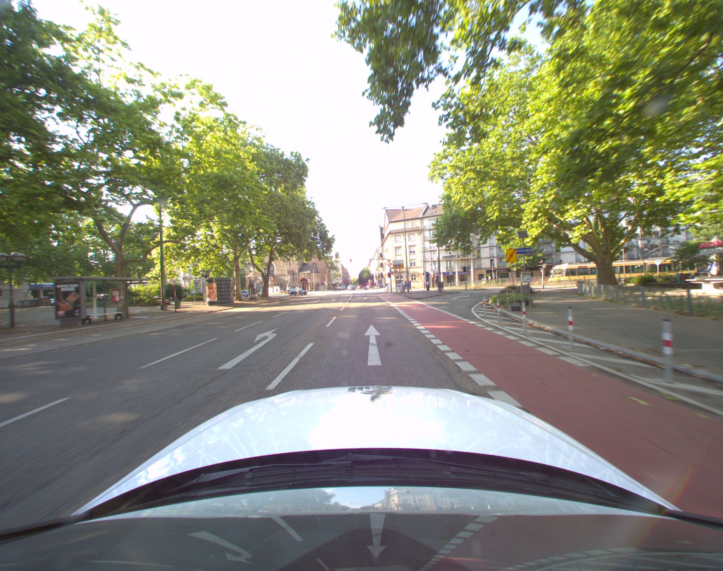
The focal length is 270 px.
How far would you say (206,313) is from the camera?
20997 mm

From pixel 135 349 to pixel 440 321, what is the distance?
9636 mm

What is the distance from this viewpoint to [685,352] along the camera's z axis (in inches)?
204

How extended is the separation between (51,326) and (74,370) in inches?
543

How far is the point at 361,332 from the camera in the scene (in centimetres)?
839

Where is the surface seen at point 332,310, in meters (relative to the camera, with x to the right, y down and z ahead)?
(-2.01, 1.55, 16.11)

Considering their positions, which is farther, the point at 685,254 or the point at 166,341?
the point at 685,254

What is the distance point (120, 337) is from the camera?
995 cm

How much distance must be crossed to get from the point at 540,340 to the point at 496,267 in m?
68.9

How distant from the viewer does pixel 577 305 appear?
43.0 feet

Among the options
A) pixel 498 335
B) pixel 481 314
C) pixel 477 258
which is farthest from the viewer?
pixel 477 258

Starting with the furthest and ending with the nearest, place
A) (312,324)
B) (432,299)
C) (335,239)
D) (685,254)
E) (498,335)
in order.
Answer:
(335,239) > (685,254) > (432,299) > (312,324) > (498,335)

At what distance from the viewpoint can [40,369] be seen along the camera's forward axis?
18.3 ft

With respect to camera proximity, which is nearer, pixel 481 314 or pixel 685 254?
pixel 481 314

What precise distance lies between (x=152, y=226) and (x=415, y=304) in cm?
1909

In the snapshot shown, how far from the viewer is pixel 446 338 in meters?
7.39

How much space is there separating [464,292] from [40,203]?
3265cm

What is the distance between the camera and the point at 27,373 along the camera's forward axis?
5.31 m

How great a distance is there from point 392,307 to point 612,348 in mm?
11080

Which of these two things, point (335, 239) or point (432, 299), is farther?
point (335, 239)

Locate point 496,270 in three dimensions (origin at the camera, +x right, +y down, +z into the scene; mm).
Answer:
(33039, -3456, 68858)

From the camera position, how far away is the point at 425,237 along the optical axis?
71880mm

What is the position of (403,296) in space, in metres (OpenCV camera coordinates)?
(3.78, 1.32, 27.74)
